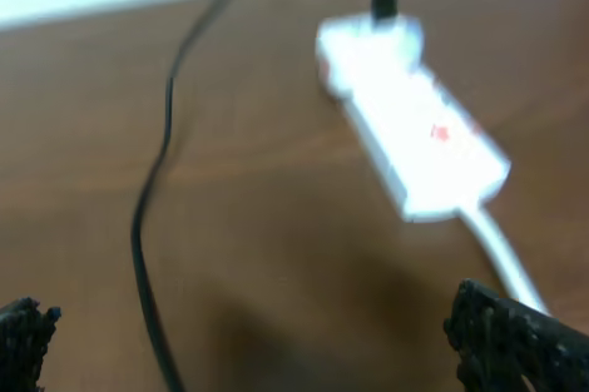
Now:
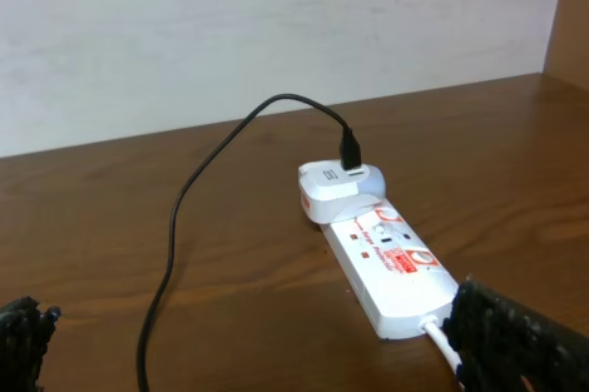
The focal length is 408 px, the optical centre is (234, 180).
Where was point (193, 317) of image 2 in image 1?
[194, 195]
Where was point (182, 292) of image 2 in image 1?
[181, 169]
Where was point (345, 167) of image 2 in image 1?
[376, 19]
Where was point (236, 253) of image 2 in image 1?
[242, 127]
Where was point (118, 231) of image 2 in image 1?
[108, 104]
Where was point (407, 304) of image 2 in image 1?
[441, 184]
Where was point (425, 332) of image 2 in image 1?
[459, 212]
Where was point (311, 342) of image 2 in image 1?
[327, 222]
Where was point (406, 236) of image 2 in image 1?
[445, 102]
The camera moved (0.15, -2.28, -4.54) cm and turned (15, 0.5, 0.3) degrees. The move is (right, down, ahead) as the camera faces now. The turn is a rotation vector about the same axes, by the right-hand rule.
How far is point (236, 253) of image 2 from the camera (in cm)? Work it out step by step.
Same point in image 1: (242, 127)
Lens distortion: small
With the camera's turn undone = (242, 127) rotated by (-15, -0.5, -0.3) degrees = (238, 234)
Disparity in y = 234 - 253 = -19 px
Pixels from centre = 234 - 180 = 54 px
Depth = (focal length × move down - pixels from centre × move ahead) / disparity = (408 × (-2.28) - 54 × (-4.54)) / (-19) = (-930.24 - (-245.16)) / (-19) = -685.08 / (-19) = 36.1 cm
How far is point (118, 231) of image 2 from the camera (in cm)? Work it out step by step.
Same point in image 1: (108, 104)
Lens distortion: small
With the camera's turn undone = (108, 104) rotated by (-15, -0.5, -0.3) degrees = (106, 212)
Disparity in y = 212 - 231 = -19 px
Pixels from centre = 212 - 180 = 32 px
Depth = (focal length × move down - pixels from centre × move ahead) / disparity = (408 × (-2.28) - 32 × (-4.54)) / (-19) = (-930.24 - (-145.28)) / (-19) = -784.96 / (-19) = 41.3 cm
